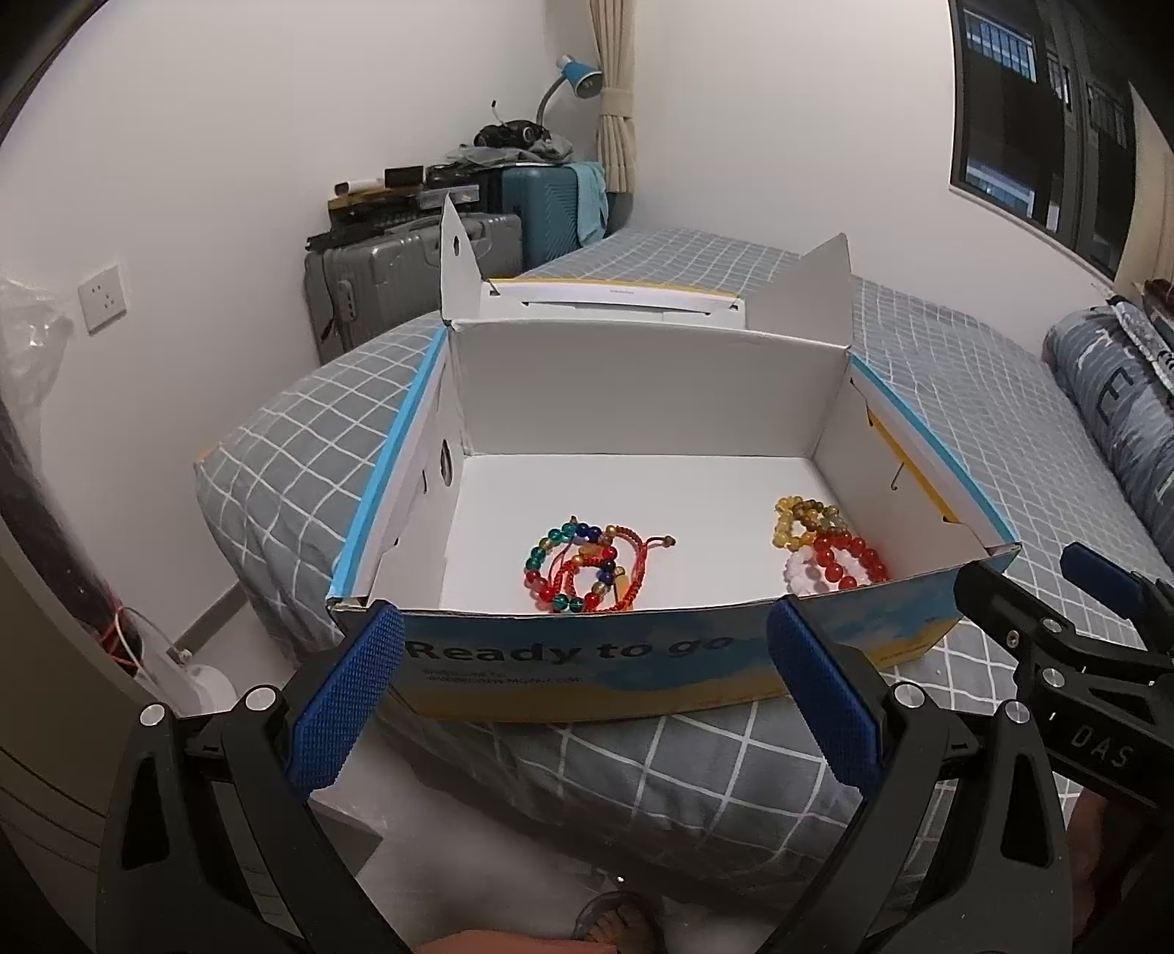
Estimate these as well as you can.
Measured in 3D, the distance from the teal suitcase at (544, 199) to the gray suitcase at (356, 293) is 0.531 meters.
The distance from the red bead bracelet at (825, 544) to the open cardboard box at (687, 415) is 0.153 meters.
